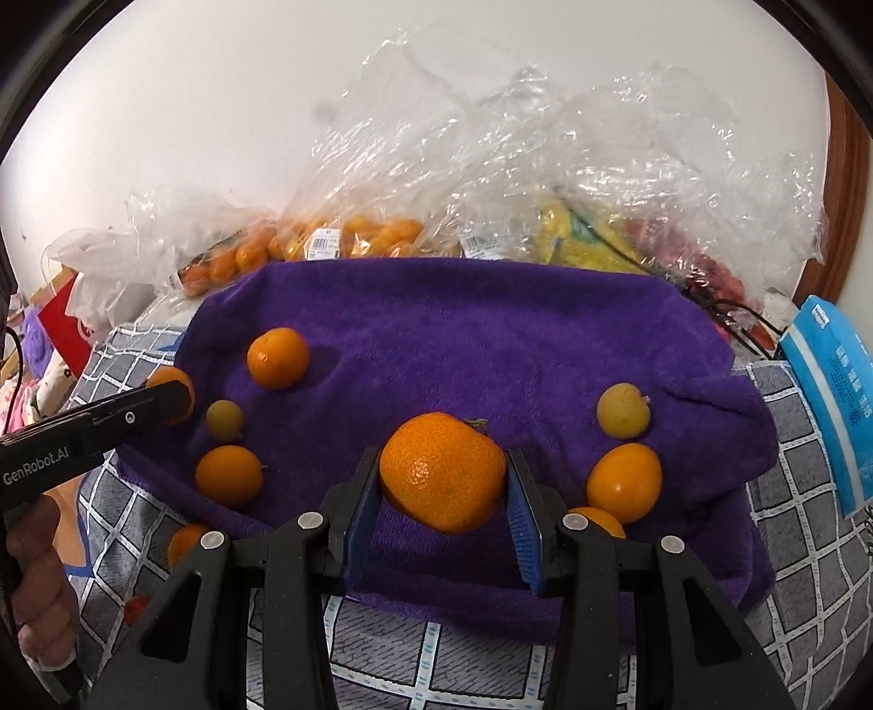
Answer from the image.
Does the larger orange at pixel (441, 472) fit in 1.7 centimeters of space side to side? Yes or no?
No
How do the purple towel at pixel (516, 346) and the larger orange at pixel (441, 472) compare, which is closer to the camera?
That would be the larger orange.
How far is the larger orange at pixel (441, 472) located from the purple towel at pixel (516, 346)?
About 12.9 centimeters, straight-line.
